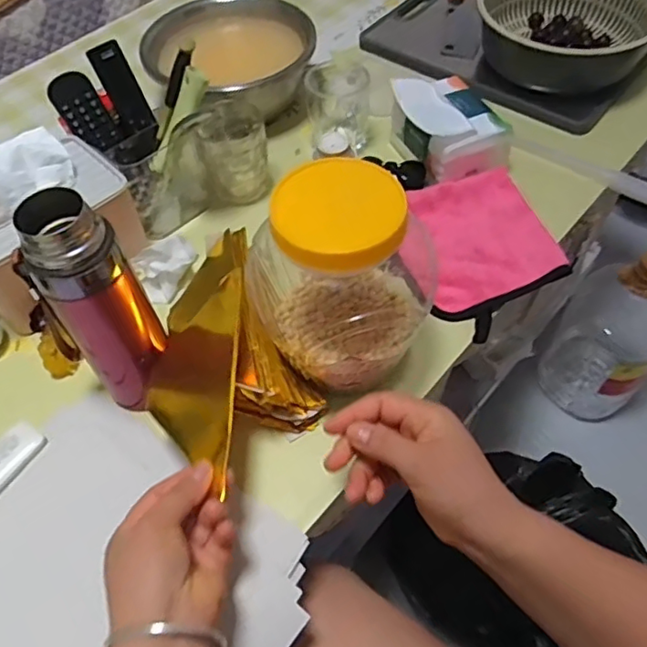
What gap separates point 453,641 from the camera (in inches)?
32.59

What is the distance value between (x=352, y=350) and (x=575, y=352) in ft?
2.405

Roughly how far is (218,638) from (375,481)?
14.2cm

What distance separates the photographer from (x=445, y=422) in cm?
40.1

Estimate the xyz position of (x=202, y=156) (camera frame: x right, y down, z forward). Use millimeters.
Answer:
(-131, -181, 641)

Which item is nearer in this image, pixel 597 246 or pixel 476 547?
pixel 476 547

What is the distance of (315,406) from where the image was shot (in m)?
0.510

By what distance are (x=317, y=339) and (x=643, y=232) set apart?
106.2cm

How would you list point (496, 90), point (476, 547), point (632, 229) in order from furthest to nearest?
point (632, 229), point (496, 90), point (476, 547)

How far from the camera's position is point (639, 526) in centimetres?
146.1

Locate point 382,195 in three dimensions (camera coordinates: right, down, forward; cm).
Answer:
(4.2, -9.0, 41.5)

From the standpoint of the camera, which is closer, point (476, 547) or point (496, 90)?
point (476, 547)

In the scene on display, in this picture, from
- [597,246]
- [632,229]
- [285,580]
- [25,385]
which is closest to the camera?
[285,580]

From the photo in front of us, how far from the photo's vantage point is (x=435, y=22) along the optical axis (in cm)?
86.3

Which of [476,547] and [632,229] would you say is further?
[632,229]

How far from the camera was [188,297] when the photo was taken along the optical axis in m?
0.551

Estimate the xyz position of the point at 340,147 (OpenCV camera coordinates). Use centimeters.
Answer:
(1.9, -19.8, 66.5)

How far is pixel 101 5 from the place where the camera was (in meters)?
1.339

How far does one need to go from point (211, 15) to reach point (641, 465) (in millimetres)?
1368

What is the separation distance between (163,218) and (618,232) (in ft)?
3.504

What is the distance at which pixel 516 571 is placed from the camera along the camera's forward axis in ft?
1.244

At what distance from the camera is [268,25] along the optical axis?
0.761 meters

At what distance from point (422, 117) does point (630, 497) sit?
1.243 meters
